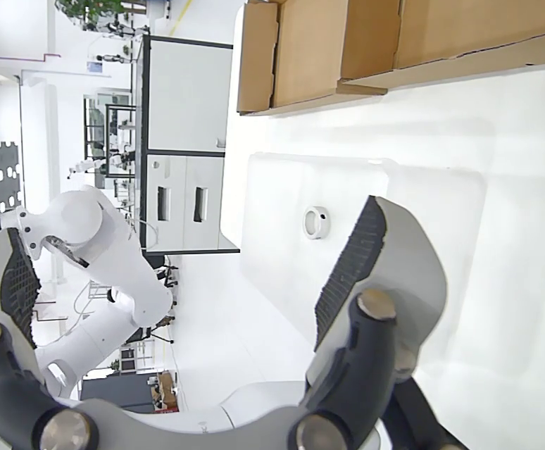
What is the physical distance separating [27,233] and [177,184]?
74.8 cm

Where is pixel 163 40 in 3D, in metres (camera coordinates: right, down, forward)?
(-0.343, -0.577, 0.980)

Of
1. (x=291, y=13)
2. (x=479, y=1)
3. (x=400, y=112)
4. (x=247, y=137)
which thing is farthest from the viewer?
(x=247, y=137)

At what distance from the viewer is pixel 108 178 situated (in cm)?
504.8

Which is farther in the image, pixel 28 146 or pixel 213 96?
pixel 28 146

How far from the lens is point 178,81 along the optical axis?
1.04 meters

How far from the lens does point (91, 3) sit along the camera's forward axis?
3.99 meters

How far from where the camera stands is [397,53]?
1.285 feet

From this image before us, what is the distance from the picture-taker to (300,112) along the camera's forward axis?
0.58m

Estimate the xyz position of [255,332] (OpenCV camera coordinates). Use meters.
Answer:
(-0.158, 0.809, 2.577)

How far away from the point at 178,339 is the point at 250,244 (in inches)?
173.53

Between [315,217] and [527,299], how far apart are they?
0.28 metres

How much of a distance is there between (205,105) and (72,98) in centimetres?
542.2

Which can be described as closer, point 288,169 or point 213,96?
point 288,169

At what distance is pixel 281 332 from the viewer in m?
2.23

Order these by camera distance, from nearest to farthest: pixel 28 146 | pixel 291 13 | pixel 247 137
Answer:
pixel 291 13 → pixel 247 137 → pixel 28 146

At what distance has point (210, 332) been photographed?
3506 mm

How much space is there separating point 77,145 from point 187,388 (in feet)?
14.22

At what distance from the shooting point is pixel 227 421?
1.485ft

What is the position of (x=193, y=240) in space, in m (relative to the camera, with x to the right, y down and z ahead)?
(-0.294, 0.061, 1.189)

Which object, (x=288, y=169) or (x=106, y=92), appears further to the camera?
(x=106, y=92)

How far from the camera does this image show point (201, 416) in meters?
0.47

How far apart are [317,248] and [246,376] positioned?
252.0 centimetres
